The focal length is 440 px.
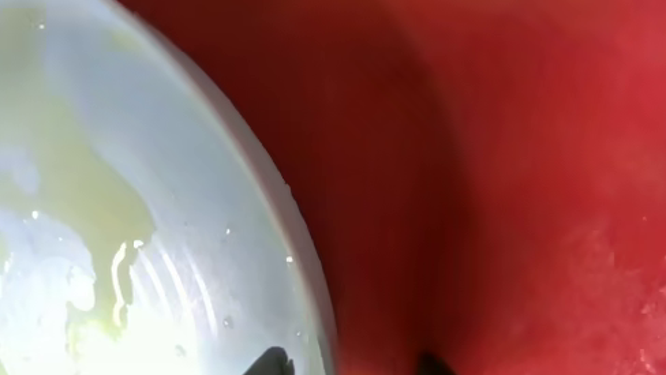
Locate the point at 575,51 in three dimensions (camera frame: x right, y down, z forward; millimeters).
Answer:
(40, -22, 72)

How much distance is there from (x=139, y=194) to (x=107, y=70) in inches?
1.12

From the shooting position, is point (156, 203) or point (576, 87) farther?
point (156, 203)

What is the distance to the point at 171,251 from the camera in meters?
0.107

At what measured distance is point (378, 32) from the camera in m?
0.084

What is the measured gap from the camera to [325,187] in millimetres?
96

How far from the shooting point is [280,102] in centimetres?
9.5

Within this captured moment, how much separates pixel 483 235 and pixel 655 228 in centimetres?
2.8

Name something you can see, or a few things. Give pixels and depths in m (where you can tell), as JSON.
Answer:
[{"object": "faint yellowish film", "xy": [78, 237]}, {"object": "red tray floor", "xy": [571, 169], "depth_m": 0.076}]

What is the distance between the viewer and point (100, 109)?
10.3 centimetres

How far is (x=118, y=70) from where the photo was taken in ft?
0.324

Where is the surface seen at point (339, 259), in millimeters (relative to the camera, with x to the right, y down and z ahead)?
(1, 16, 98)

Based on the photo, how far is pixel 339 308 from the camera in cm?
10.1

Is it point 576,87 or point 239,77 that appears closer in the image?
point 576,87

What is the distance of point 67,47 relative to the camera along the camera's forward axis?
10.2 cm

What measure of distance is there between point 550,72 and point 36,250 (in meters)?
0.135

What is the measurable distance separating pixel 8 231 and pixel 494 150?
0.131m
